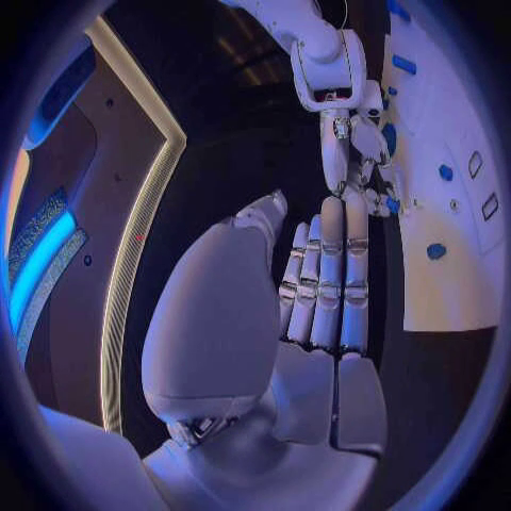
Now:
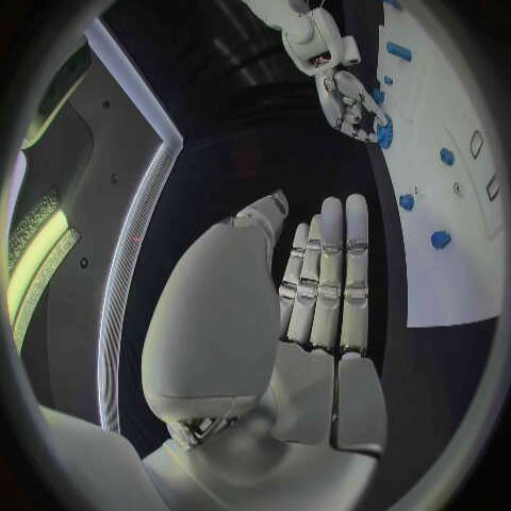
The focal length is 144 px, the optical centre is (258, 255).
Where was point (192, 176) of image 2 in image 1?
[195, 175]
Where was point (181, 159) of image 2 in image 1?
[184, 158]
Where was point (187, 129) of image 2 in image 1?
[191, 127]
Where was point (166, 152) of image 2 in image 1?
[169, 151]
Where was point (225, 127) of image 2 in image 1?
[228, 126]
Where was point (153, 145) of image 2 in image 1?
[157, 144]
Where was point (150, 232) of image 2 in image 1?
[153, 231]
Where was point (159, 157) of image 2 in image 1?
[162, 155]
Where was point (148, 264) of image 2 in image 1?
[151, 263]
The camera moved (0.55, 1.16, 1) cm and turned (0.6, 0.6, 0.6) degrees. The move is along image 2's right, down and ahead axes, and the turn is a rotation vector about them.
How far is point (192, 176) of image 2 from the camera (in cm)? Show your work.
Match in image 1: (195, 175)
Lens distortion: too large to triangulate
Estimated depth ≈ 105.9 cm
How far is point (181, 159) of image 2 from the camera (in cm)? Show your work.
Match in image 1: (184, 158)
Lens distortion: too large to triangulate
Estimated depth ≈ 126.4 cm
